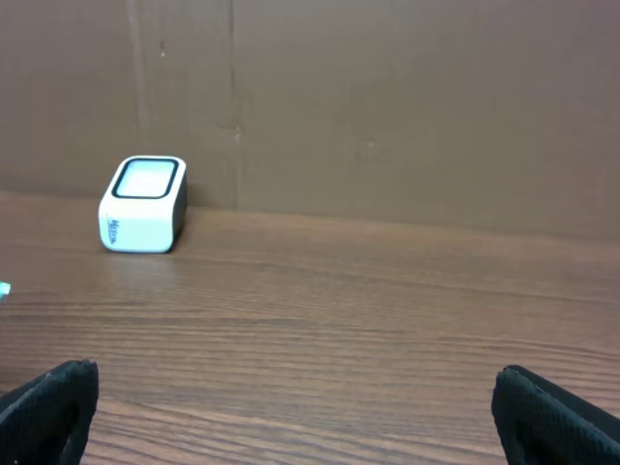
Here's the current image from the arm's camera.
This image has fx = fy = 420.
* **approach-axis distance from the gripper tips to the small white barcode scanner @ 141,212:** 38.4 cm
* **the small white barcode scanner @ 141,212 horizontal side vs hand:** left
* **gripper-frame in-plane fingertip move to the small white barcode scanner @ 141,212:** 18.3 cm to the left, then 11.4 cm down
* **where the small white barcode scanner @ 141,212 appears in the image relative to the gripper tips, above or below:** above
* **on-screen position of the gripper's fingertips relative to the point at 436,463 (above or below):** above
